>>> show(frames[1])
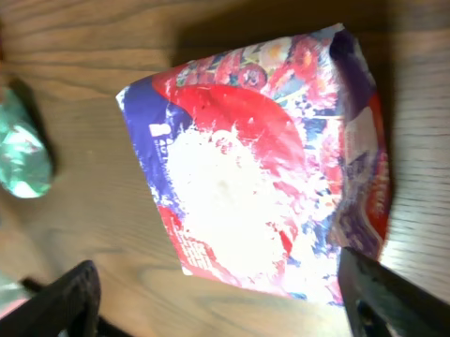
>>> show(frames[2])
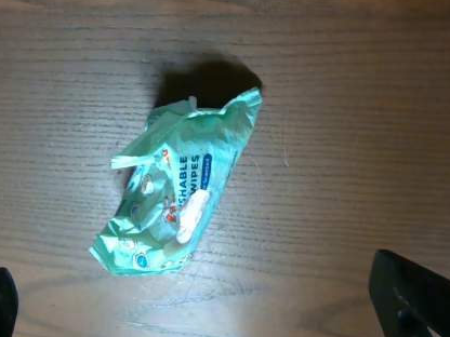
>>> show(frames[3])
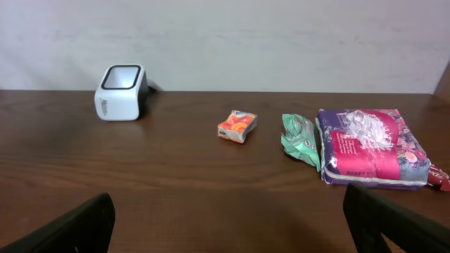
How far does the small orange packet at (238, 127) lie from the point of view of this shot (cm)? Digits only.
40.5
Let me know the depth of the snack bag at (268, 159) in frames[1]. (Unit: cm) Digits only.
12.7
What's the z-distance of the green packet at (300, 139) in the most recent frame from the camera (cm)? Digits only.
35.9
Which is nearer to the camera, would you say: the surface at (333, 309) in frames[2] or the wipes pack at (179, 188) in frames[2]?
wipes pack at (179, 188) in frames[2]
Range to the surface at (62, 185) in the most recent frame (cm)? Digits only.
32.8
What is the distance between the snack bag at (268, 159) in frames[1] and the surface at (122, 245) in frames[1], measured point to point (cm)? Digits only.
28.0
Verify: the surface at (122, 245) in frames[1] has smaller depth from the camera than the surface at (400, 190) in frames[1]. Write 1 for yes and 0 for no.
0
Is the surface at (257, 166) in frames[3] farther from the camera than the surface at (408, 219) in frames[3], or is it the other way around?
surface at (257, 166) in frames[3]
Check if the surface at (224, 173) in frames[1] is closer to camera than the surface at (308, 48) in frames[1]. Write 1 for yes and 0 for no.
0
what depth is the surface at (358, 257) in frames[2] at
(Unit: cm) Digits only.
24.3
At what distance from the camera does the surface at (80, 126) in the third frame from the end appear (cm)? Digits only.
28.3
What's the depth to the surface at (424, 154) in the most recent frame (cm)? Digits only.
29.3
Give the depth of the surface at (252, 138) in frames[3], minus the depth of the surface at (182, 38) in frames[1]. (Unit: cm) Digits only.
24.9
